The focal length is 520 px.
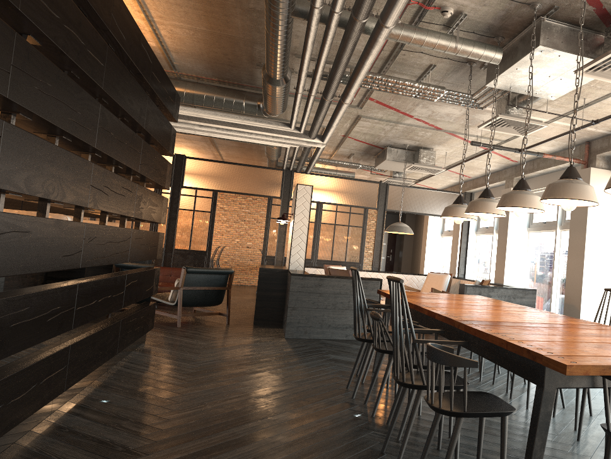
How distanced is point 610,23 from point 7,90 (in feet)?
12.3

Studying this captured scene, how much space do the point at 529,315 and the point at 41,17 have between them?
3.26 metres

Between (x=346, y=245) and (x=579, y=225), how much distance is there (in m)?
6.23

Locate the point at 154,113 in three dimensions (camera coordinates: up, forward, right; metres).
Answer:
(1.06, 5.48, -1.31)

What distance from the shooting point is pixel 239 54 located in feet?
19.5

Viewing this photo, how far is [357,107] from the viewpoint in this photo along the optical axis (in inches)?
282

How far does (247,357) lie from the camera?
5803 mm

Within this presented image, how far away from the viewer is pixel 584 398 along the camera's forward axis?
3151 mm

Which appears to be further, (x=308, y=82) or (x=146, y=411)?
(x=308, y=82)

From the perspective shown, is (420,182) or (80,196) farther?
(420,182)

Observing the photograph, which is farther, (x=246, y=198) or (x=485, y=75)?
(x=246, y=198)

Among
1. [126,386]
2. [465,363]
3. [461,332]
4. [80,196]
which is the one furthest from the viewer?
[126,386]

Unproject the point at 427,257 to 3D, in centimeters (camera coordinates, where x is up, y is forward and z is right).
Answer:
(-81, 1508, 347)

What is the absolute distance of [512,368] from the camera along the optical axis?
232 cm

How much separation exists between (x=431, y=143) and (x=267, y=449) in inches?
258

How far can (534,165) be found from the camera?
28.8 feet

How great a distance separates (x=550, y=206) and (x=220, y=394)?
695 centimetres

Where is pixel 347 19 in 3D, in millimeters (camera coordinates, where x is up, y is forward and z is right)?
(1568, 4035, 305)

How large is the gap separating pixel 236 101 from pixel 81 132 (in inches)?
134

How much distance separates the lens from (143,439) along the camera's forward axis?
11.1 feet

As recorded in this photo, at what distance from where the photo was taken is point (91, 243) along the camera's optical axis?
409cm

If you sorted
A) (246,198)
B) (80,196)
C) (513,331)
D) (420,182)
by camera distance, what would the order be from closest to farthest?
(513,331) → (80,196) → (420,182) → (246,198)

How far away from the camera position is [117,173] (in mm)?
5407
